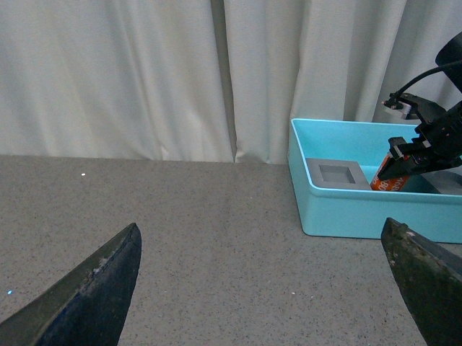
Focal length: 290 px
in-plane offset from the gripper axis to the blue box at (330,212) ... right 13.8 cm and down 19.0 cm
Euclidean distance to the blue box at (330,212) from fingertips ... 35.2 cm
